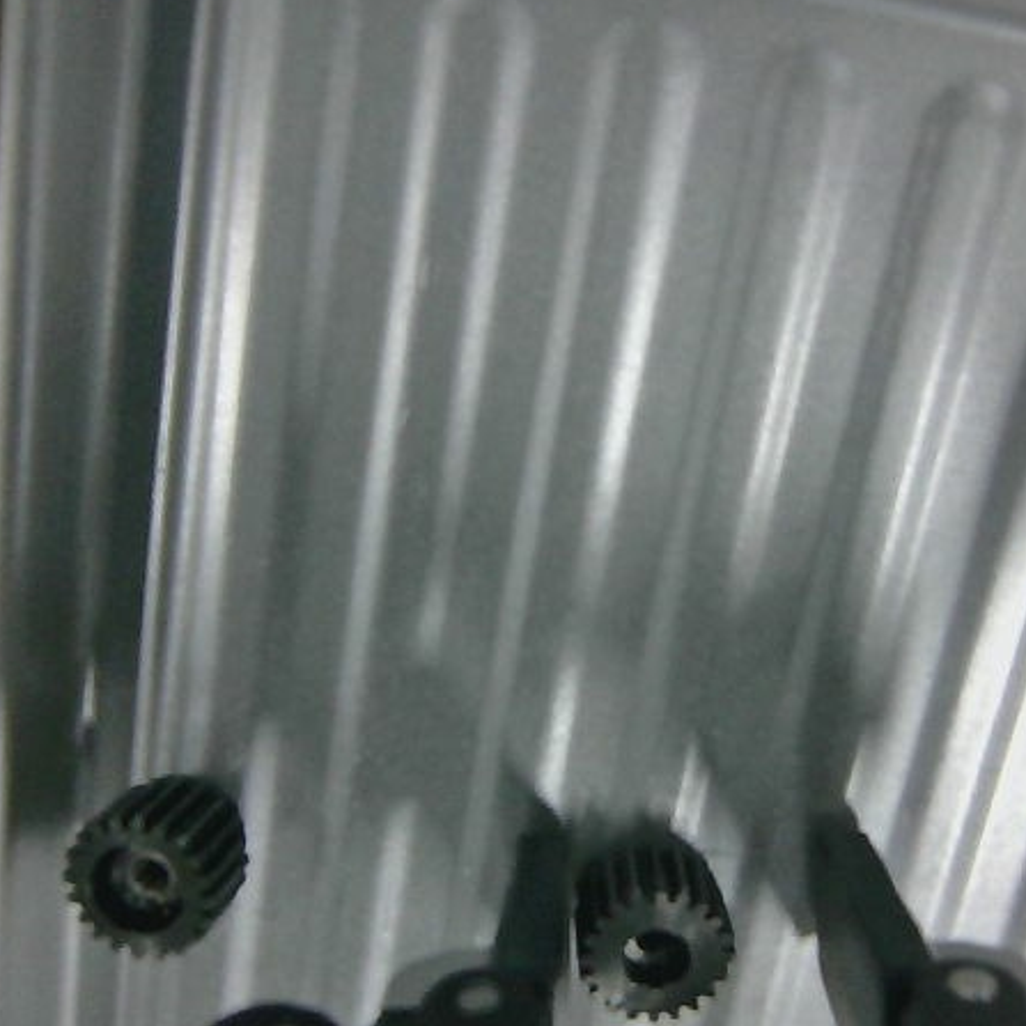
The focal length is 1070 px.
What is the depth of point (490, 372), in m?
0.14
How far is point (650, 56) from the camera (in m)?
0.13
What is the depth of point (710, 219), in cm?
13.2
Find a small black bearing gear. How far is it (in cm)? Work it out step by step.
Pixel: (157, 864)
Opposite edges: (112, 802), (210, 927)
Span in pixels = √((210 − 112)² + (927 − 802)²) = 159 px
Physical span ≈ 2.1 cm
Distance = focal length × physical span ÷ span in pixels = 1070 × 2.1 ÷ 159 = 14.1 cm
